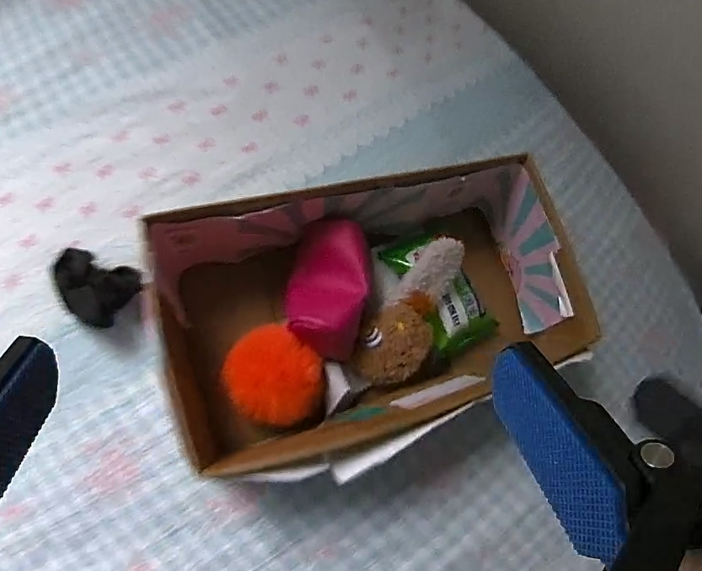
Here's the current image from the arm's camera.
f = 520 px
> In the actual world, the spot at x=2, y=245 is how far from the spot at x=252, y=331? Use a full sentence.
From the spot at x=2, y=245 to the spot at x=252, y=331 it is 24.0 centimeters.
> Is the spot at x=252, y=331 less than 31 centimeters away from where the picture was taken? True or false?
false
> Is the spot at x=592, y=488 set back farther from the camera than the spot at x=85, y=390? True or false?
false
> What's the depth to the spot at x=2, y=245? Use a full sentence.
The camera sees the spot at x=2, y=245 at a depth of 38.7 centimeters.
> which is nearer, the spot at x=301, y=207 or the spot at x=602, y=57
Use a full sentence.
Depth-wise, of the spot at x=301, y=207 and the spot at x=602, y=57, the nearer is the spot at x=301, y=207.
